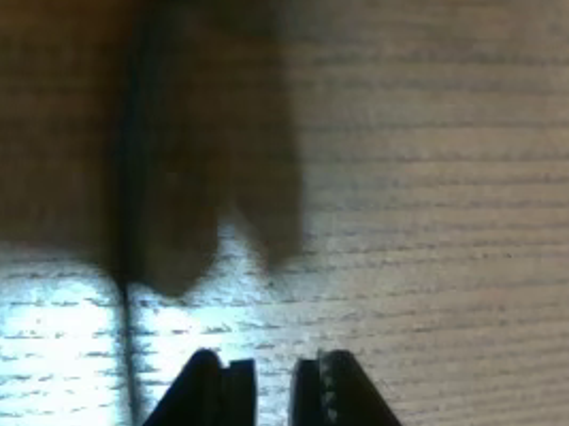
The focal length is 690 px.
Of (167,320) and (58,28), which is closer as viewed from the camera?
(58,28)

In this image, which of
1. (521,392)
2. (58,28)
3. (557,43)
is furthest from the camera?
(521,392)

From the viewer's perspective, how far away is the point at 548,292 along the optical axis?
0.129 meters

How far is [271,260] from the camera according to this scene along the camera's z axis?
0.358 feet

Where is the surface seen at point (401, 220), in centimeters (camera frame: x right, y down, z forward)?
(1.9, 0.1, 11.3)

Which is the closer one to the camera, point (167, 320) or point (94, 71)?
point (94, 71)

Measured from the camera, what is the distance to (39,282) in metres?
0.099

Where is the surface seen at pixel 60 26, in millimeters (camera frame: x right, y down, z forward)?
(-28, -23, 84)

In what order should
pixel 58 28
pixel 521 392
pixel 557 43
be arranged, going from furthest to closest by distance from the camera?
pixel 521 392, pixel 557 43, pixel 58 28

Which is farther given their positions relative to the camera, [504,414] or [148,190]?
[504,414]

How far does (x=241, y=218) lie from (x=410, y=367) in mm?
46

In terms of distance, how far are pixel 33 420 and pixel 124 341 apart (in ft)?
0.063

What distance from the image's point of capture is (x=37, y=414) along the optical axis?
11.0 centimetres

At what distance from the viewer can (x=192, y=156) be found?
0.319 feet

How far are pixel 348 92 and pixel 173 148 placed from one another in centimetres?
2.6

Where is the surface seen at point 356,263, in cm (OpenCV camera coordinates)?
(1.2, 0.8, 11.4)

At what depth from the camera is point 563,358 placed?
0.139 meters

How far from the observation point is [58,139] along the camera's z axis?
0.091 meters

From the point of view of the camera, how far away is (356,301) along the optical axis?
117mm

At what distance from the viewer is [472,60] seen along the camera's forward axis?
0.337 feet

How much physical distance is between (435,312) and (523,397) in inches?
1.28

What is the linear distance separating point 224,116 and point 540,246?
0.207ft

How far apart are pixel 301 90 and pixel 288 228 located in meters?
0.022
